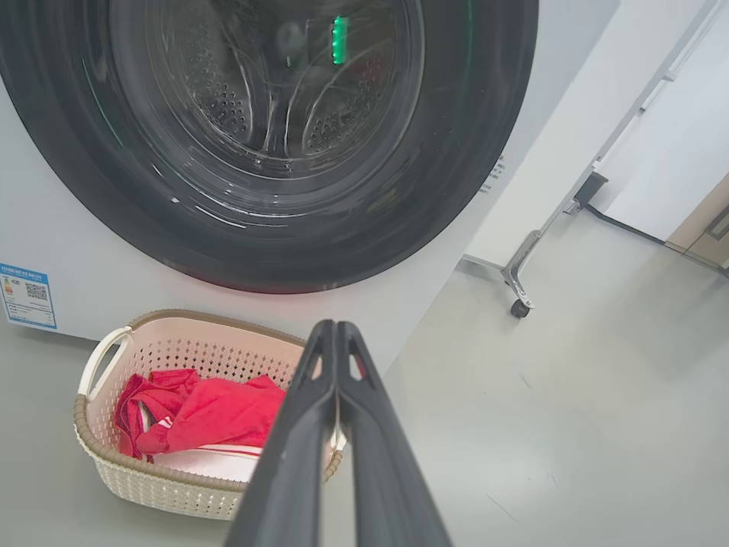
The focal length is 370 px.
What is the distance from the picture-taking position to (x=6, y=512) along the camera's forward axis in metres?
0.313

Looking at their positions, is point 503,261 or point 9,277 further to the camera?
point 503,261

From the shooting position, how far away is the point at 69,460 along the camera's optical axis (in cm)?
37.7

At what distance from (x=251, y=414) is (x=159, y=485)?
0.416ft

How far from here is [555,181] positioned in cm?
116.3

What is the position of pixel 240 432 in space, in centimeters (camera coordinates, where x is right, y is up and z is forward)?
(-14.7, -19.2, 42.4)

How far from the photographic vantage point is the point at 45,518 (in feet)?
1.076

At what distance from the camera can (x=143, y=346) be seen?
1.429 ft

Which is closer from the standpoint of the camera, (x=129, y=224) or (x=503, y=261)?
(x=129, y=224)

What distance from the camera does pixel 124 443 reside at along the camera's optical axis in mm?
385

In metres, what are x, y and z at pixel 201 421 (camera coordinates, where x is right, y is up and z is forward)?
(-0.187, -0.172, 0.405)

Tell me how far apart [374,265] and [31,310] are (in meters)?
0.463

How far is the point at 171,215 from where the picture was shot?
0.408 metres

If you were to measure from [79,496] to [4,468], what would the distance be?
0.084m

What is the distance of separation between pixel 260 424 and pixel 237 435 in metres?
0.031

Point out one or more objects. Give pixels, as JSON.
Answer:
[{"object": "perforated drum", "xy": [222, 115]}, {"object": "green glint", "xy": [338, 39]}]

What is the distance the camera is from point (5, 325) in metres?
0.449

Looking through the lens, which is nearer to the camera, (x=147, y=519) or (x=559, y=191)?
(x=147, y=519)
